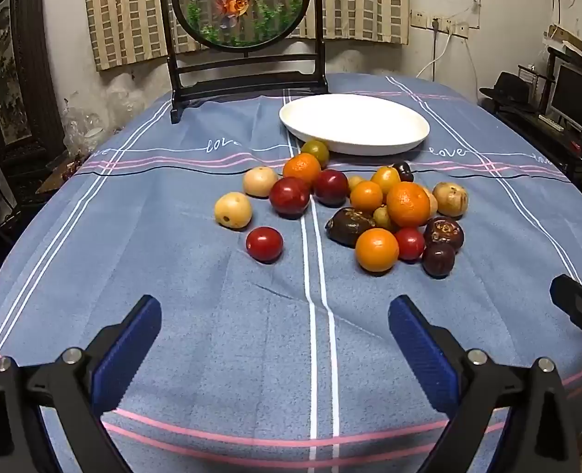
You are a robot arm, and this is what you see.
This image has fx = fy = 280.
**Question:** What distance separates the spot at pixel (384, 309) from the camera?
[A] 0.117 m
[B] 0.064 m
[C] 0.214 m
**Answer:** C

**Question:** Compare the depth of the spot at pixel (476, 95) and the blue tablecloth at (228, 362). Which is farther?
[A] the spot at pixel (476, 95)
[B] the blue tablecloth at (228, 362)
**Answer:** A

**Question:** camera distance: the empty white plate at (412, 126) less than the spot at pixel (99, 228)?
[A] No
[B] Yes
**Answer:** A

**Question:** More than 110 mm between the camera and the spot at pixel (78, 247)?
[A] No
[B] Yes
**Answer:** B

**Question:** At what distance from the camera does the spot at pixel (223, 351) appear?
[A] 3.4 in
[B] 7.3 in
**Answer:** B

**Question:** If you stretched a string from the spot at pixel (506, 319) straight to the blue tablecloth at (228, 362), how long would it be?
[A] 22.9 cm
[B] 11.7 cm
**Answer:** A

